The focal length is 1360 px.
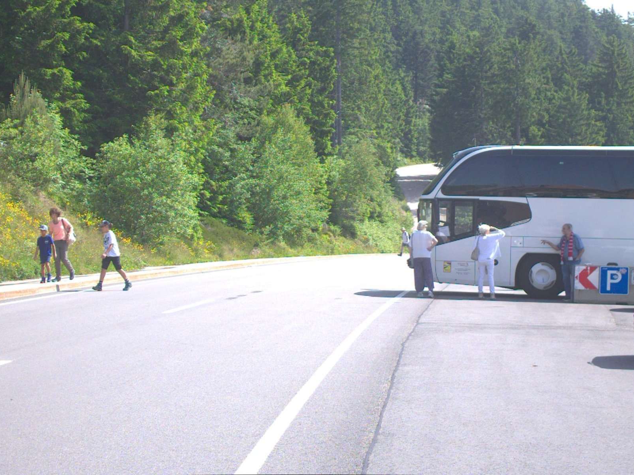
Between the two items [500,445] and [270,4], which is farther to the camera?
[270,4]

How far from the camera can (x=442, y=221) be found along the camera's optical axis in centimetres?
3042

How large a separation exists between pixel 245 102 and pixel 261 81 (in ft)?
14.6

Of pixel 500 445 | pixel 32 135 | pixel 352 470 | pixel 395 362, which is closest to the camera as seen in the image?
pixel 352 470

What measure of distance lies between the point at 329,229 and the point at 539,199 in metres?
48.7

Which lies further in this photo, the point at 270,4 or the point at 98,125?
the point at 270,4

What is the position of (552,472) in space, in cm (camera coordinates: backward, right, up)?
(-831, 144, -142)

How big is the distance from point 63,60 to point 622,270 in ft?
101

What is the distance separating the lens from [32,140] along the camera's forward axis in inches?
1648

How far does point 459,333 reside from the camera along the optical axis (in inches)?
767

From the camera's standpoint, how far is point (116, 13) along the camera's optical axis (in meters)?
56.4

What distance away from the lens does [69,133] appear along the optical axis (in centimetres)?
4862

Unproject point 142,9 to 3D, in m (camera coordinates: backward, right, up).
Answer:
(-57.98, -7.49, 9.70)

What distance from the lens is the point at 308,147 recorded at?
70.3m

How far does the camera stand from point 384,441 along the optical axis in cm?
940

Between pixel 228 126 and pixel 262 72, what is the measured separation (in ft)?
37.6

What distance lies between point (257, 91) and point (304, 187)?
5.79m

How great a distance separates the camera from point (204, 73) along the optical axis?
60258 mm

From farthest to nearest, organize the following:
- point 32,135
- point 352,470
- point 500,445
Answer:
point 32,135 → point 500,445 → point 352,470

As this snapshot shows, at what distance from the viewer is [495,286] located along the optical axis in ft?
96.6

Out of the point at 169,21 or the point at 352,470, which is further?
the point at 169,21

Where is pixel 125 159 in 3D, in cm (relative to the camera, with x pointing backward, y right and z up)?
(-4967, -703, 285)

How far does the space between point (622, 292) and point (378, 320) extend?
29.0ft
